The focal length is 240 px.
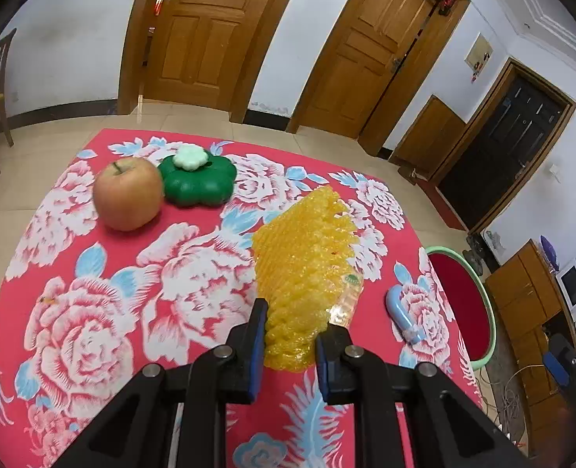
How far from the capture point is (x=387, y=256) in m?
0.31

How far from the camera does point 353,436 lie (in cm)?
13.9

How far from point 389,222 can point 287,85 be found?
1.57 m

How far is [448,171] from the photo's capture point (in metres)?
2.37

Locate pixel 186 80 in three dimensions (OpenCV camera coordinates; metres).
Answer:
(-0.792, -1.210, 1.484)

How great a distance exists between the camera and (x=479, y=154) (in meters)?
1.97

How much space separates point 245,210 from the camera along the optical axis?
10.53 inches

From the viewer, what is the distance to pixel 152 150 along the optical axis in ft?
0.94

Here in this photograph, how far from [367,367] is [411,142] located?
259.8 centimetres

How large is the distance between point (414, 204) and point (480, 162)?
121.7cm

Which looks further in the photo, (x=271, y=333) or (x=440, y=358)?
(x=440, y=358)

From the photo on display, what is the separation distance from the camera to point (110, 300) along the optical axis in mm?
147

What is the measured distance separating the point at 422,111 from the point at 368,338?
7.869 ft

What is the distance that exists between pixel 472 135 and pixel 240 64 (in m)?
2.52

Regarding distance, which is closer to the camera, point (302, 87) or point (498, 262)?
point (302, 87)

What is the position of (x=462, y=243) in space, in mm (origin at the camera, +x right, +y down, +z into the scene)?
(1617, 67, 1804)

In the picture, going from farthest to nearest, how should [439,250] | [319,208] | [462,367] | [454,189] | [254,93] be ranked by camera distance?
[454,189], [254,93], [439,250], [462,367], [319,208]

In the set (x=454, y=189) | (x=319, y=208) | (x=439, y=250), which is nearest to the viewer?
(x=319, y=208)

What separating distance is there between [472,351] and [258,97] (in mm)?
1816

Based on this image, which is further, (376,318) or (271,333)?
(376,318)

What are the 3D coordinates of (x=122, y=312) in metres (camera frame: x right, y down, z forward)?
(-0.129, 0.059, 0.147)

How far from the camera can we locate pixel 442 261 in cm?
41.4

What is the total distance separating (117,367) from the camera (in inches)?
4.66
